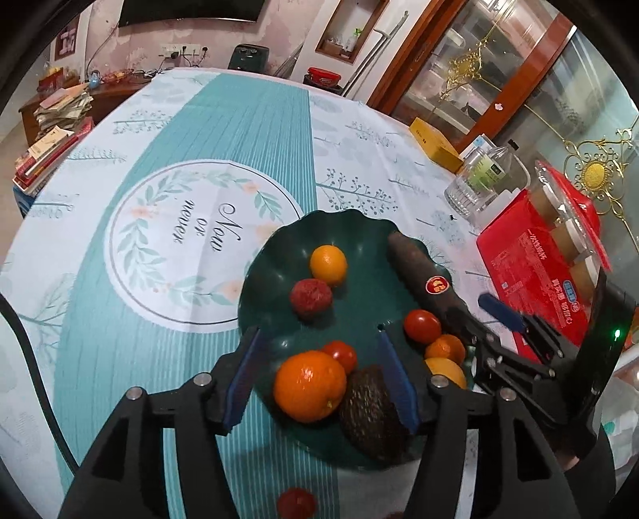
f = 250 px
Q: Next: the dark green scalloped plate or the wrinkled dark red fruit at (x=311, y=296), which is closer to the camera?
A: the wrinkled dark red fruit
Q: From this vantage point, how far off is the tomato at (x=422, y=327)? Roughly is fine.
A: 203 millimeters
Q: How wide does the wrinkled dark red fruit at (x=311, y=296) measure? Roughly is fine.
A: 31 millimeters
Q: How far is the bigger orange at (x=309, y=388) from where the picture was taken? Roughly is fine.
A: 123 millimeters
